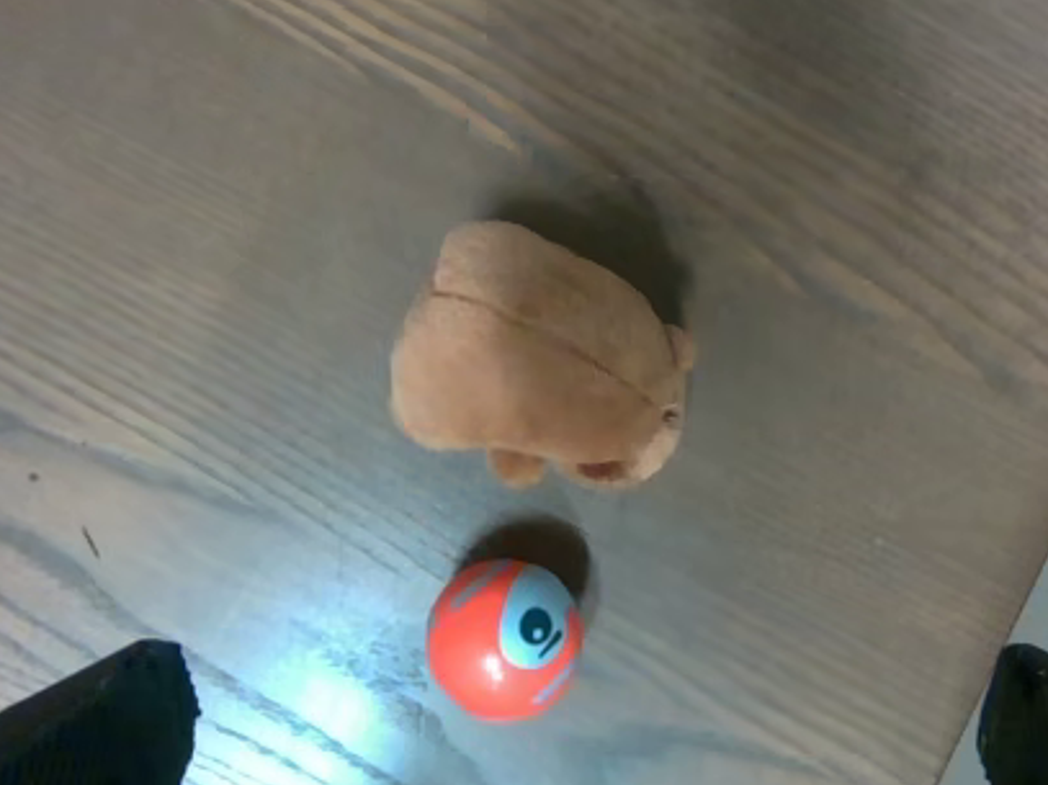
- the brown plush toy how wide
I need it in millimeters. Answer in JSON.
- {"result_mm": 101}
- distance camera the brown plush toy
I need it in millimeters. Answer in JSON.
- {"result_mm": 263}
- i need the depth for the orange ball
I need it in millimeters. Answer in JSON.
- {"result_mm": 292}
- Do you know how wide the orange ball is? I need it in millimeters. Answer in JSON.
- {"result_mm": 55}
